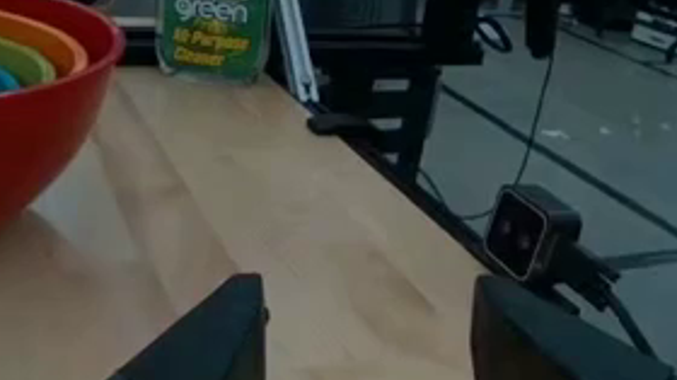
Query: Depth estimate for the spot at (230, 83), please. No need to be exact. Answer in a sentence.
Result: I'd say 29 in.
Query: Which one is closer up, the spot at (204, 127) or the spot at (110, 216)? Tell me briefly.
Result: The spot at (110, 216).
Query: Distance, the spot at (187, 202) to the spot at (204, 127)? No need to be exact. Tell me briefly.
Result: Estimated: 5 in.
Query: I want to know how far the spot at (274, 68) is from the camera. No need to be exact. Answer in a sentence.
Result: It's roughly 30 in from the lens.
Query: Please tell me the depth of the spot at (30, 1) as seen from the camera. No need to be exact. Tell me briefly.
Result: About 19 in from the camera.
